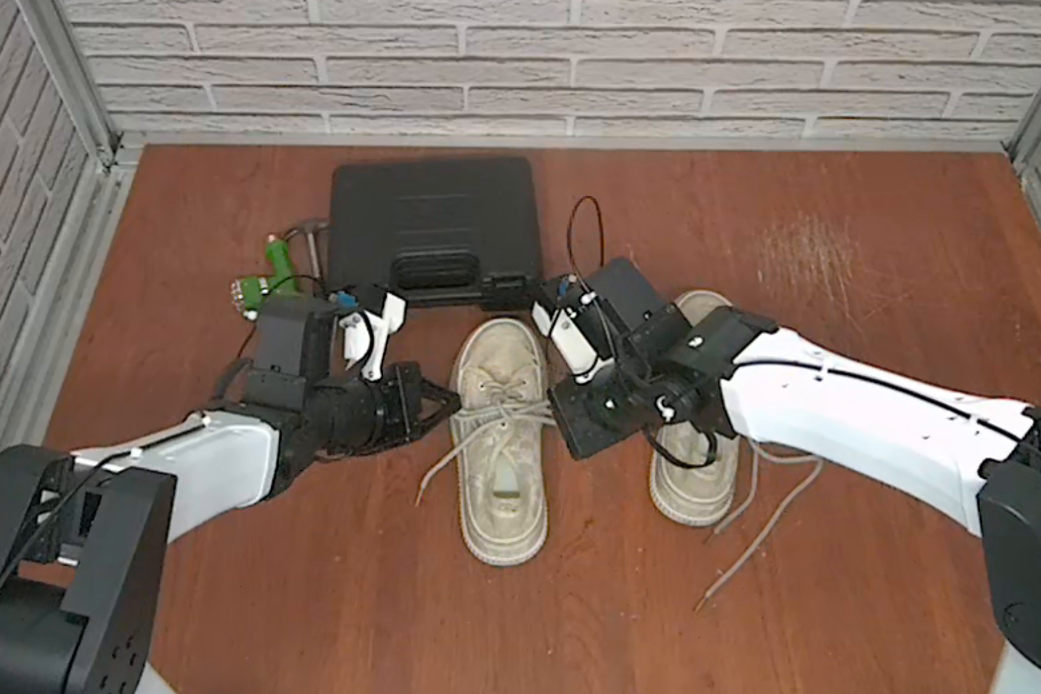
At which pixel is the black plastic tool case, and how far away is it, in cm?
(453, 224), 110.1 cm
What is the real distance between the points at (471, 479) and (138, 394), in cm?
36.8
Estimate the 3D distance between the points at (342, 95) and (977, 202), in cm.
79.8
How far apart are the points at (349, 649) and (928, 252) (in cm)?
77.3
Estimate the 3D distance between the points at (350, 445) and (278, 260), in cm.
34.1
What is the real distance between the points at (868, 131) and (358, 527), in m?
0.811
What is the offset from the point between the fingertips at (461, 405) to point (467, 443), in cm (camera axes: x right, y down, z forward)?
0.6, 3.7, 0.3
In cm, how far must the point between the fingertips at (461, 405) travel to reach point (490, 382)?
5.2
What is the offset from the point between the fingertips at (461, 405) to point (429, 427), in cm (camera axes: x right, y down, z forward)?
-2.5, 1.0, -5.8
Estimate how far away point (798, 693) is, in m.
0.826
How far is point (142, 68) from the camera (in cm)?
118.5
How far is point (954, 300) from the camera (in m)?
1.087
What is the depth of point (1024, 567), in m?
0.477
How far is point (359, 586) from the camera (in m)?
0.878
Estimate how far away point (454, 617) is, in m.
0.864
